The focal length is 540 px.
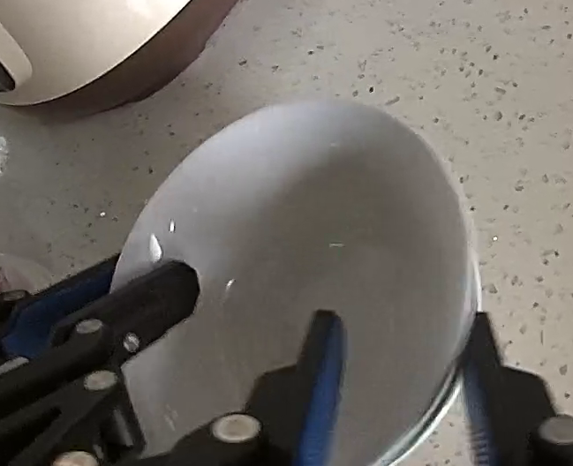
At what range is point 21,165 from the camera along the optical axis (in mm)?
296

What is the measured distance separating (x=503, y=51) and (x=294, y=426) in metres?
0.174

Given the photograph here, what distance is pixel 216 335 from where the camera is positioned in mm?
169

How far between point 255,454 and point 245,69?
0.205 m

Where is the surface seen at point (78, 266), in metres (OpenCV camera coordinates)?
(-0.097, 0.016, 0.238)

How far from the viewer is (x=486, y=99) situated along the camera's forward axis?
191mm

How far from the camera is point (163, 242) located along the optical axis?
16.8cm

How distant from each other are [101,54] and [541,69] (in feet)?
0.617

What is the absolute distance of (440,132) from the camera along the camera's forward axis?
19.3 centimetres

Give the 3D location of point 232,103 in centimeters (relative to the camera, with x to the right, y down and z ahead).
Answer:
(-2.6, -5.8, 24.3)

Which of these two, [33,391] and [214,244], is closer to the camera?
[33,391]

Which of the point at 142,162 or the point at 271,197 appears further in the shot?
the point at 142,162

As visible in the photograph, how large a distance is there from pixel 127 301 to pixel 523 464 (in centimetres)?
10.3

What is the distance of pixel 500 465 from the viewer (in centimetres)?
7.2

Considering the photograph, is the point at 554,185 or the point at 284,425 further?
the point at 554,185

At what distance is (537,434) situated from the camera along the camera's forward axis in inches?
2.89

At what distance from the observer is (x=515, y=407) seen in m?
0.083

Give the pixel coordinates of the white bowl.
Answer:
[305, 276]
